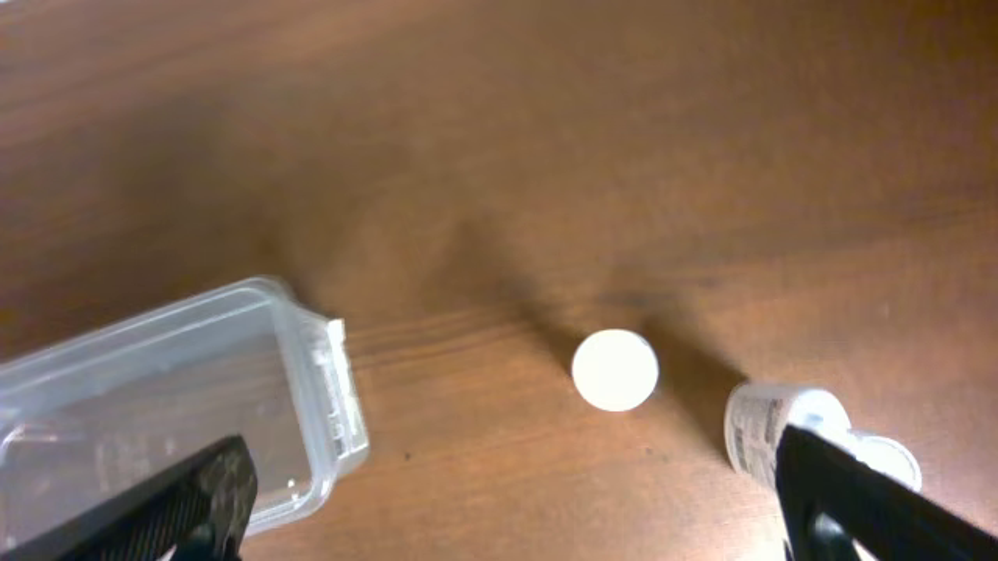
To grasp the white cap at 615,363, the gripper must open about 4 centimetres.
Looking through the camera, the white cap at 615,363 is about 22 centimetres away.
